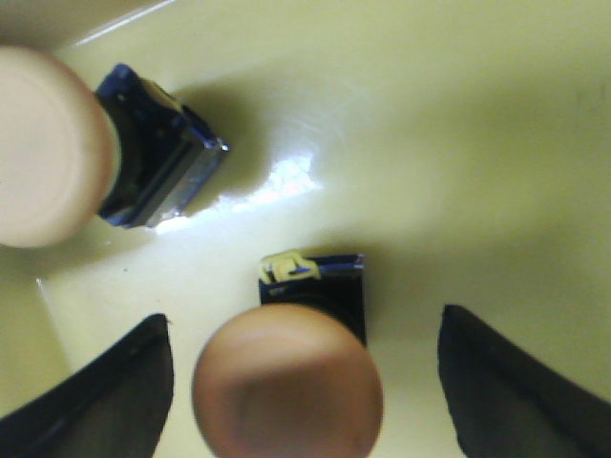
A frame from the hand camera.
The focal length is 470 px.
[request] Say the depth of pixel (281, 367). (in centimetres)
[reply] Around 9cm.
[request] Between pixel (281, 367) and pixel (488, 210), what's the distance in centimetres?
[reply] Around 9cm.
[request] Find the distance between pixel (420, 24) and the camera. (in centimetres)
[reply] Around 15cm.
